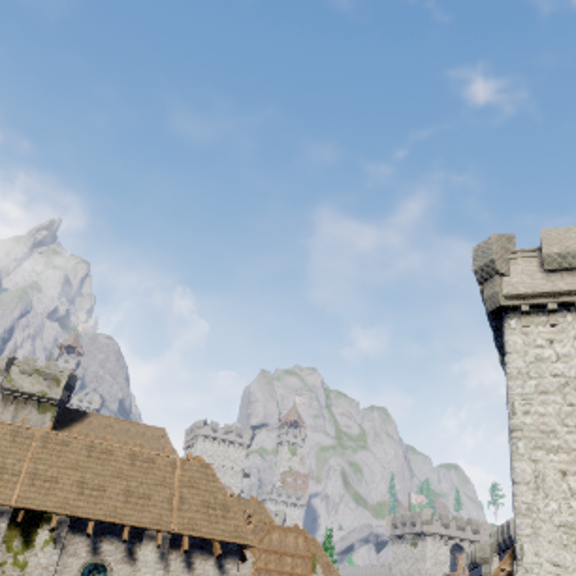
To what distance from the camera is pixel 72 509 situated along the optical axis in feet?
75.2

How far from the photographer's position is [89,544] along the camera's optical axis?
2303 centimetres

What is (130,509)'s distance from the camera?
78.5 feet

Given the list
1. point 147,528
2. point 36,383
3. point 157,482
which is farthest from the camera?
point 36,383

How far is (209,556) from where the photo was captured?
80.3ft

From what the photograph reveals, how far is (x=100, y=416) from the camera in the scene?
68132 mm

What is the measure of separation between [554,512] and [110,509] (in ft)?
53.1

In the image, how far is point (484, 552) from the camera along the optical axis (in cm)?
6147

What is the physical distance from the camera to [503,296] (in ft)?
79.9

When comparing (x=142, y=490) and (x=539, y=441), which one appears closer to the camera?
(x=539, y=441)

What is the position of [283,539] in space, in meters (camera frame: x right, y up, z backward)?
(-0.33, -18.14, -43.83)

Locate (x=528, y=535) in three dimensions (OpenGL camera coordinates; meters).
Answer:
(8.12, -8.39, -20.51)

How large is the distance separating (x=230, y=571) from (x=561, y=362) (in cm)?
1541

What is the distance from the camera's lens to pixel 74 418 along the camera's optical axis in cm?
6646

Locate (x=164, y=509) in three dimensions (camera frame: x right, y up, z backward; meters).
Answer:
(-4.96, -8.93, -24.53)

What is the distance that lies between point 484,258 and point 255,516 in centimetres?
3699

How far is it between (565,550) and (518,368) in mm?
6504

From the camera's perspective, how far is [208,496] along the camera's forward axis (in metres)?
25.9

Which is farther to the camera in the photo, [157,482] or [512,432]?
[157,482]

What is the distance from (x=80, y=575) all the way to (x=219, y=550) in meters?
5.18

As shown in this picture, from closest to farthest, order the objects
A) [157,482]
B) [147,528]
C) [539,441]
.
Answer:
[539,441] → [147,528] → [157,482]

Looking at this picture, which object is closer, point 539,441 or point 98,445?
point 539,441

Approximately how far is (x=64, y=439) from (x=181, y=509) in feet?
18.7
